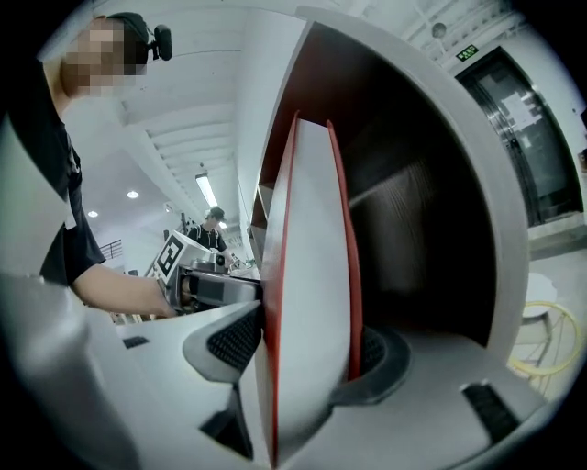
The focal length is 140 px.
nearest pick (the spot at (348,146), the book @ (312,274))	The book @ (312,274)
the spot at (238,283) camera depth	13.3 cm
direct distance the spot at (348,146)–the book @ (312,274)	22.6 cm
